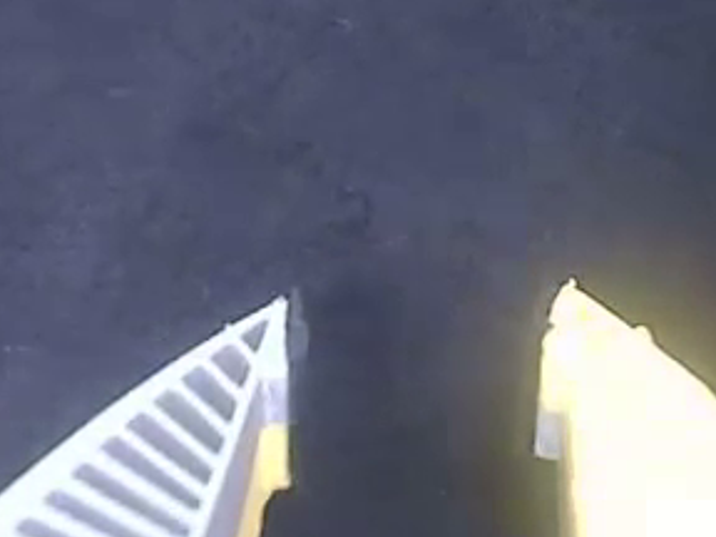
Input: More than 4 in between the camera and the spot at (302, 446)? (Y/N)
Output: Y
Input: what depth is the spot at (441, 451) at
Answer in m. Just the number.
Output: 0.135
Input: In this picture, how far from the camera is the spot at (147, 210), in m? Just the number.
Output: 0.126
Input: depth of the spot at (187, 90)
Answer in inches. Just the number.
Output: 4.9
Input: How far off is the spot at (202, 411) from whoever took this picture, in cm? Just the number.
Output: 10.8
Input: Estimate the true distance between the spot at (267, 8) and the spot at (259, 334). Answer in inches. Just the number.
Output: 1.4
